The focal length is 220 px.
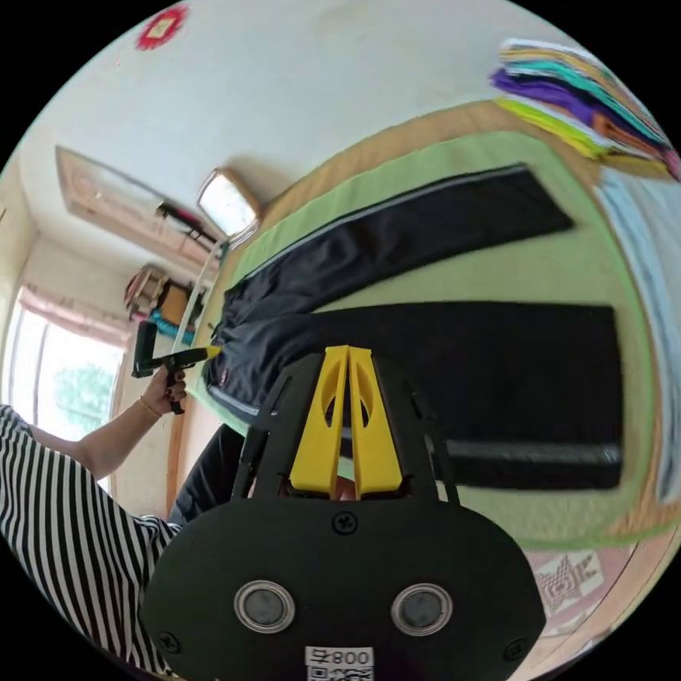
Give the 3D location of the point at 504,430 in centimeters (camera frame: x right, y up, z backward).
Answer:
(15.7, -8.3, -16.0)

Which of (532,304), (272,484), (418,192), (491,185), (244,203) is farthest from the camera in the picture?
(244,203)

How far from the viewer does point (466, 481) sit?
164 millimetres

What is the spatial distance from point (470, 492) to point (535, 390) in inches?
4.65

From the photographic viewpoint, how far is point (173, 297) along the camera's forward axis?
1.910 meters

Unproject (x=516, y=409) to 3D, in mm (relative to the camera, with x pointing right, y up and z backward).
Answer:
(169, -63, -160)

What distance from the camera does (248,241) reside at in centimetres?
91.7

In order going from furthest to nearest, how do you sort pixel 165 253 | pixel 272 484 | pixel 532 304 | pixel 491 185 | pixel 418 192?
pixel 165 253
pixel 418 192
pixel 491 185
pixel 532 304
pixel 272 484

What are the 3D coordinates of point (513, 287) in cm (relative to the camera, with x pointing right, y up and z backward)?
(20.2, 6.6, -20.4)

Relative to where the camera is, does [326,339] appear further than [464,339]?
Yes

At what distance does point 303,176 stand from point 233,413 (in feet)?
3.055

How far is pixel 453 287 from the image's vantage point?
10.04 inches

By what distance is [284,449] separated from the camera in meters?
0.065

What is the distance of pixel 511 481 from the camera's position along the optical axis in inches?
5.37

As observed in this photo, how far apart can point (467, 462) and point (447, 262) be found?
250 mm

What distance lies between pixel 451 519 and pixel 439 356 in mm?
211

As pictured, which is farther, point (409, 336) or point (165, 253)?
point (165, 253)

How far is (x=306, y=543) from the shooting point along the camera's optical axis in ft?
0.120

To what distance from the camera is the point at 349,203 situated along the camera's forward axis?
1.564 ft

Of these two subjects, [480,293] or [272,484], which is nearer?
[272,484]

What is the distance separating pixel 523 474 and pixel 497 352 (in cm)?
12.4

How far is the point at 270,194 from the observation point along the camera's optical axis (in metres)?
0.884

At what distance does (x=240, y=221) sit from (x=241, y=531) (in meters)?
1.225
